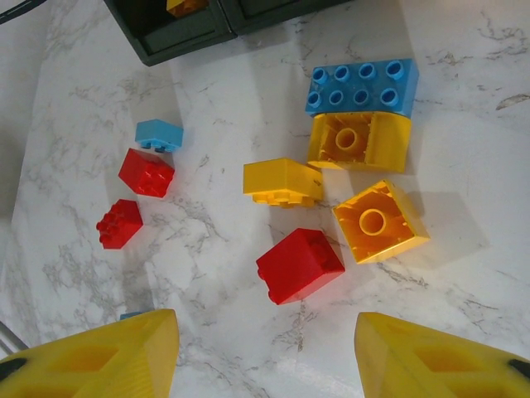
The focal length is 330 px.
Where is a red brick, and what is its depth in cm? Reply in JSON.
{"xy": [300, 265], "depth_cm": 19.1}
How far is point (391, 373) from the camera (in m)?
0.068
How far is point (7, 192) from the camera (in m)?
0.614
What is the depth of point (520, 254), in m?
0.157
